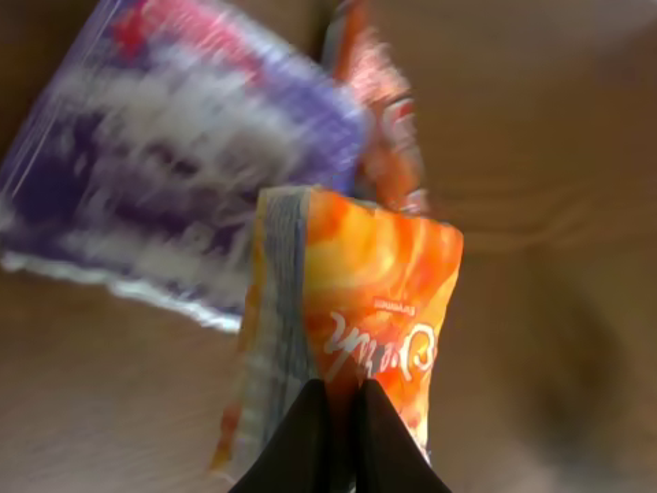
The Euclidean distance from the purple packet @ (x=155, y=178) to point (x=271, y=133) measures 51 millimetres.
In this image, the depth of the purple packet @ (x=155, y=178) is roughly 159 millimetres.
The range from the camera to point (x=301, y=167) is 193 millimetres.
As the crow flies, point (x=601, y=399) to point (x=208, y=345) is 372 millimetres.
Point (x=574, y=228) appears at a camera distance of 422 millimetres.
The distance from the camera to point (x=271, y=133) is 185 millimetres.
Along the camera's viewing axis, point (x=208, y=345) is 220 millimetres out.
